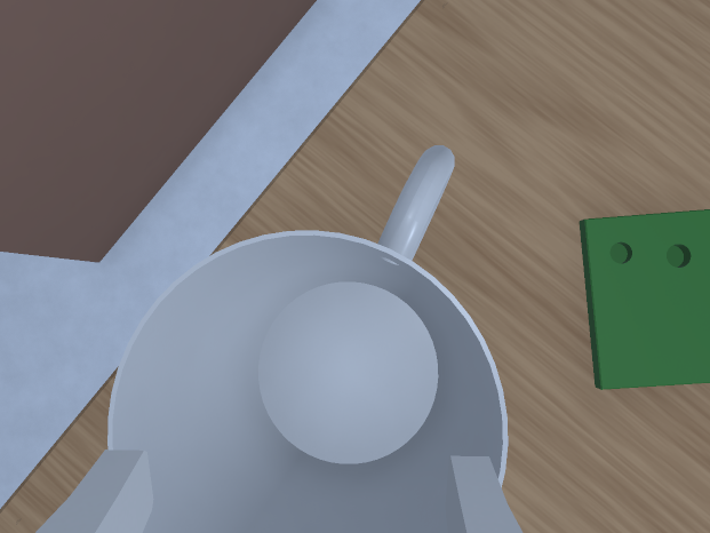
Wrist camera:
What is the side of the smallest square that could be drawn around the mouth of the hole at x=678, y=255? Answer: 1.0 cm
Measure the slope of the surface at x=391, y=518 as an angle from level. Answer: 86°
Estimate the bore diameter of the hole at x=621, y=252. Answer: 0.9 cm
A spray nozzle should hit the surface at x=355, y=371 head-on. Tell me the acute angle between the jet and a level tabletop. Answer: 90°
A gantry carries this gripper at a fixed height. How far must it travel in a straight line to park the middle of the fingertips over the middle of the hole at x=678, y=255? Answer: 13.7 cm
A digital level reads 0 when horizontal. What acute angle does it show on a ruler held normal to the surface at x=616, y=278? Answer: 90°
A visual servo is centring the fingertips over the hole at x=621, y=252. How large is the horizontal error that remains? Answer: 11.6 cm
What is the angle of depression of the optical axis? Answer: 85°
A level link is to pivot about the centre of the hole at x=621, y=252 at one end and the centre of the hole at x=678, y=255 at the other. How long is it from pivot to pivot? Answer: 2.3 cm
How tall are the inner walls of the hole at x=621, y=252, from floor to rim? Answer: 0.5 cm
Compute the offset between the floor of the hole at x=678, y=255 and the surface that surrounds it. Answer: 0.6 cm
